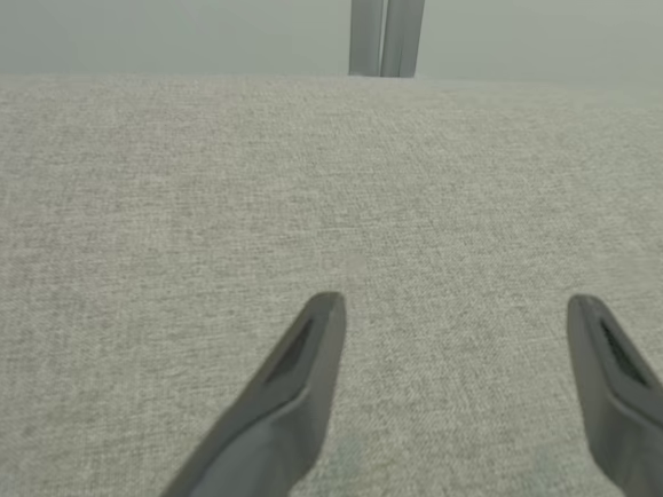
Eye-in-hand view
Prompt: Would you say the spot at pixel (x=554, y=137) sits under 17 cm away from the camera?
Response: Nope.

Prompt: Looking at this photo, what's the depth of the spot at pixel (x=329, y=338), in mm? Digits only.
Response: 96

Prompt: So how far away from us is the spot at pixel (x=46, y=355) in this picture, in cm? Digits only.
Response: 15.1

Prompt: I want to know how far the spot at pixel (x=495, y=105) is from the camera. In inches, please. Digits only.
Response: 11.4

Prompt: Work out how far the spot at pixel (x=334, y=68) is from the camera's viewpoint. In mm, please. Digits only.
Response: 621

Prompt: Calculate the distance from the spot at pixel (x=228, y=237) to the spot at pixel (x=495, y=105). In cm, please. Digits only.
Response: 17.0

